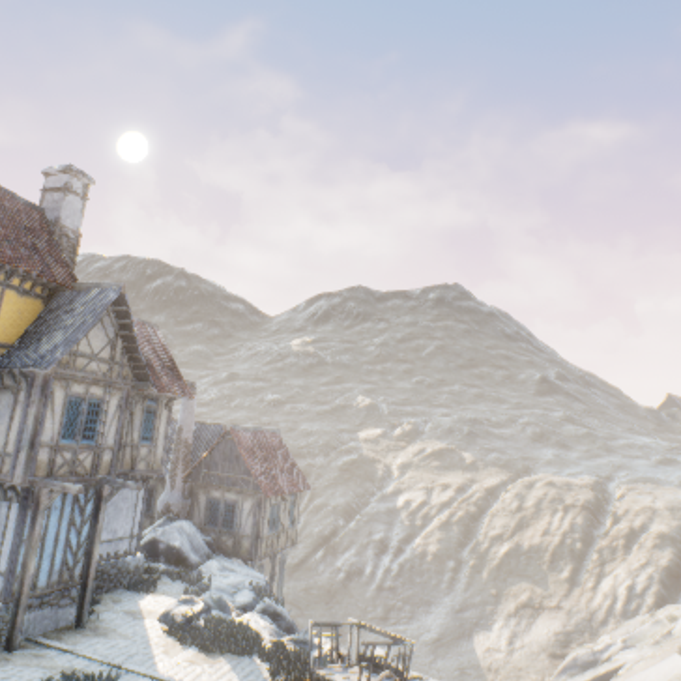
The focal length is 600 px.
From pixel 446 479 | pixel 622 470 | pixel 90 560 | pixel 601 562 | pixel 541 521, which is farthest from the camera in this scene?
pixel 622 470

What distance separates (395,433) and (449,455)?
30.9 feet

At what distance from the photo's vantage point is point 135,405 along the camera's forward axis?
73.0ft

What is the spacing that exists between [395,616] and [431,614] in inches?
106

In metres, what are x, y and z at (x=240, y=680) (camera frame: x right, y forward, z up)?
(-2.73, 16.71, -8.46)

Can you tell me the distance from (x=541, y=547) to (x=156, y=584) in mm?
42076

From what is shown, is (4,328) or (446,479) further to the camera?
(446,479)

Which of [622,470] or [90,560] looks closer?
[90,560]

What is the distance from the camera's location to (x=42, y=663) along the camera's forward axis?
1549 centimetres

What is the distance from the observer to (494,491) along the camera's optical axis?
68.9 m

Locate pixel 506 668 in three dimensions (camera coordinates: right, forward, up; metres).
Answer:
(10.15, 45.56, -20.81)

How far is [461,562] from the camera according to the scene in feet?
188

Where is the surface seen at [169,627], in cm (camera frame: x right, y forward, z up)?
(-530, 1911, -846)

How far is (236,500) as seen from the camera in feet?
103

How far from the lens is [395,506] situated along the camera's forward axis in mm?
65115

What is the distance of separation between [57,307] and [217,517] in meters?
16.6

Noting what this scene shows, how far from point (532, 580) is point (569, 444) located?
3669 centimetres

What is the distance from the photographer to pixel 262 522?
31175 mm

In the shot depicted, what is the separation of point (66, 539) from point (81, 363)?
16.9ft

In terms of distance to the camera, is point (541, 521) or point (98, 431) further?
point (541, 521)

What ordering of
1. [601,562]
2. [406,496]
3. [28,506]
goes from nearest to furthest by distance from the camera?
[28,506] → [601,562] → [406,496]

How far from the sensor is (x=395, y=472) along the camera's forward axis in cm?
7380

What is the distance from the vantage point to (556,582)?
53.7 m
